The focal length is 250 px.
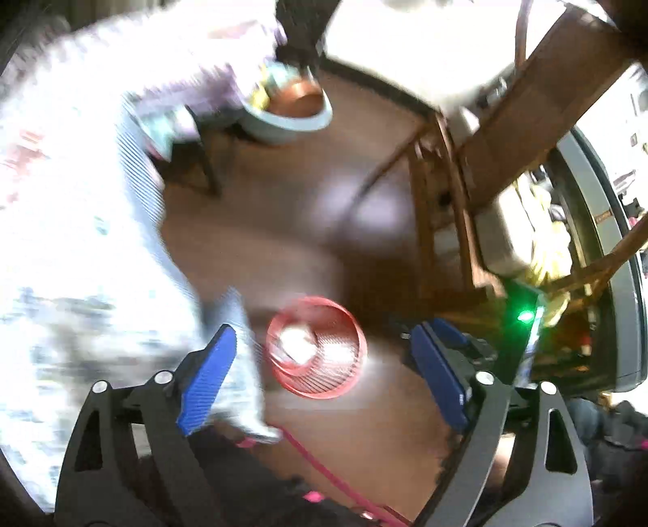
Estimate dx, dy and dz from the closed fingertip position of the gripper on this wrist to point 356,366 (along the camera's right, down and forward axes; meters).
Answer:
(0.067, 0.188, 0.355)

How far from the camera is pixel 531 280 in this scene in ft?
1.227

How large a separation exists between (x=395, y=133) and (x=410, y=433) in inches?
53.78

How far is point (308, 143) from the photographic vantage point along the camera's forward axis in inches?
35.47

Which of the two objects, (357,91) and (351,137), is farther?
(357,91)

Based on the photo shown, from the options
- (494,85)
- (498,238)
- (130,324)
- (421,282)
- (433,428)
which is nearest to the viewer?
(130,324)

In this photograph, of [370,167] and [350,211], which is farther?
[370,167]

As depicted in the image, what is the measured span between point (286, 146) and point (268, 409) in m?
0.857

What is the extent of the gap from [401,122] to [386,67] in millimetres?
354

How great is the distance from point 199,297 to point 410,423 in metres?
0.759

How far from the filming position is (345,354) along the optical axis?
0.543m

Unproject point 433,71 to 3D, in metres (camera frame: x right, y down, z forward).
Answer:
(0.629, -1.089, 1.043)

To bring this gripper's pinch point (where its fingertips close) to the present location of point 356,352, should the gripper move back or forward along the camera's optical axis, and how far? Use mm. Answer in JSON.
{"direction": "forward", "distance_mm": 378}

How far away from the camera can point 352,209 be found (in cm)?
86.8

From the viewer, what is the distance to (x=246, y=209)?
2.326 ft

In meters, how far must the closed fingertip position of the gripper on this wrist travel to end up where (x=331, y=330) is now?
0.475

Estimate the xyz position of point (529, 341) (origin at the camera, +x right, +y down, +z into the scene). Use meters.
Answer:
(0.148, 0.059, 0.128)

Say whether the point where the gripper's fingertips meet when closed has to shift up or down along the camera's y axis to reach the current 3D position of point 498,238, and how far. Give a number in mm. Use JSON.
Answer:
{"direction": "up", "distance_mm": 74}

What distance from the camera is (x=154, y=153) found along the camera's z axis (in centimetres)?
41.7

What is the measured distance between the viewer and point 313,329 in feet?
2.047

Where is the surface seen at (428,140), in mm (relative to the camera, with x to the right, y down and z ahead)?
(326, -376, 671)

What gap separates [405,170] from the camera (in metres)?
1.090

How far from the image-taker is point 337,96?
1.109 metres

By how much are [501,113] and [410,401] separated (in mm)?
842

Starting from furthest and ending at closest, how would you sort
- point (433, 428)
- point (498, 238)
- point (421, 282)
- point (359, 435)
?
1. point (433, 428)
2. point (359, 435)
3. point (421, 282)
4. point (498, 238)

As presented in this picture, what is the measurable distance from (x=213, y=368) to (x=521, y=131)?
52.3 centimetres

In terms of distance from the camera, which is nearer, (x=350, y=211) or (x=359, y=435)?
(x=359, y=435)
